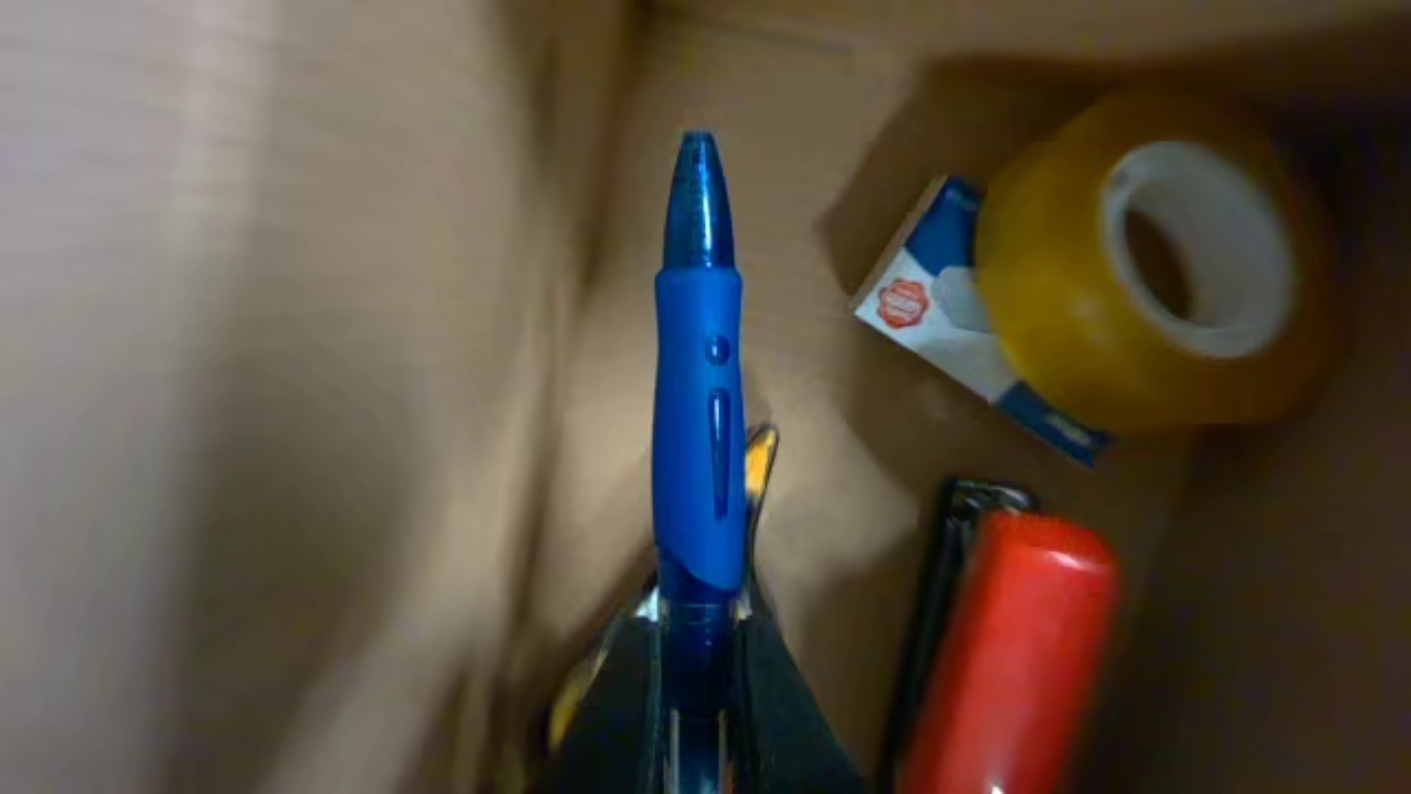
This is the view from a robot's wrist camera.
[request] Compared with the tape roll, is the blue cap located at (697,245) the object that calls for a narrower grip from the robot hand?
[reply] yes
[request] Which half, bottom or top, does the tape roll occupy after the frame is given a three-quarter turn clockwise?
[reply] top
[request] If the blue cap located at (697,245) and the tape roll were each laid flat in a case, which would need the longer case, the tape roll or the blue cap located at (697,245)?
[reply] the tape roll
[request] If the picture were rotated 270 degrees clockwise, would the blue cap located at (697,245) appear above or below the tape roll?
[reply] below
